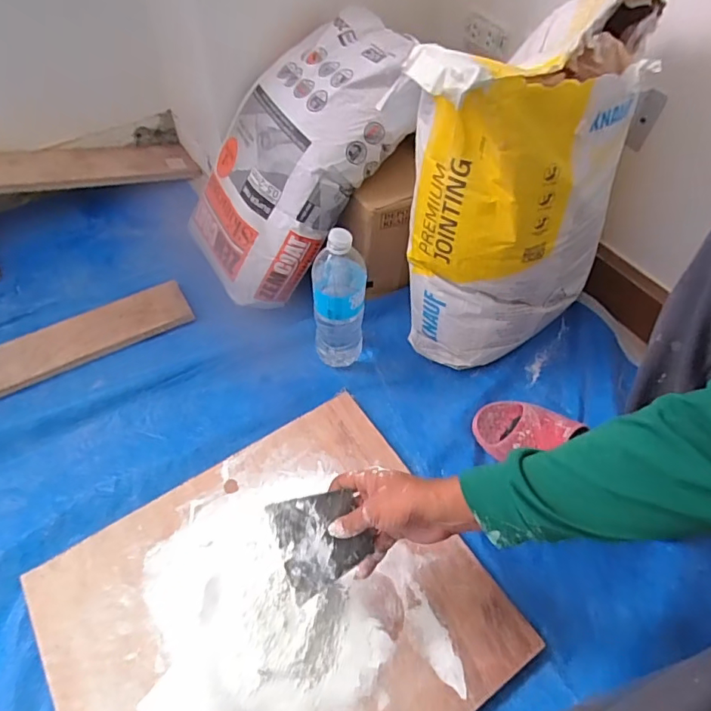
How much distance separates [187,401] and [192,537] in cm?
22.1

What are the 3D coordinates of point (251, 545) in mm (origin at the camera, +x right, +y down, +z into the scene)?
(-138, 249, 650)

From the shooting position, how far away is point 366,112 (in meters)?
0.716

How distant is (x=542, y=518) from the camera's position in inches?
17.07

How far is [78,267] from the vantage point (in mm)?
973

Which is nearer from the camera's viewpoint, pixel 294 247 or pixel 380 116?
pixel 380 116

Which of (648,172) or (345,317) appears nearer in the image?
(345,317)

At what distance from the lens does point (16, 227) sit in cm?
101.7

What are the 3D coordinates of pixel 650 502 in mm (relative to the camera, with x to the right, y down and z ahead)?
(221, 111, 383)

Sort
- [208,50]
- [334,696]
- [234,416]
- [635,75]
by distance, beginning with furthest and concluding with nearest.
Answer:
[208,50] → [234,416] → [334,696] → [635,75]

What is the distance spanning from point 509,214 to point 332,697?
0.592m

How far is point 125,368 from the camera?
81.7 cm

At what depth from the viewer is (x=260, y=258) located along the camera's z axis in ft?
2.688

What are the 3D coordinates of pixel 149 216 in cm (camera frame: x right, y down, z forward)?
(-44.8, -30.1, 106.3)

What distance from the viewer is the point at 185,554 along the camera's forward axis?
25.08 inches

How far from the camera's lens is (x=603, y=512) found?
40.5cm

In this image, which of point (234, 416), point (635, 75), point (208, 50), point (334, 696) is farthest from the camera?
point (208, 50)

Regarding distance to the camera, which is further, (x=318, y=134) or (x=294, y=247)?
(x=294, y=247)

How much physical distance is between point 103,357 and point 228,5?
2.227 feet

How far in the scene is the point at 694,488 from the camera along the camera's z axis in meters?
0.363

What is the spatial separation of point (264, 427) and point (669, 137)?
757 mm

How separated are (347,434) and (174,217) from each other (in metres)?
0.657

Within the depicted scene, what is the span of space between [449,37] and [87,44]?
0.771m
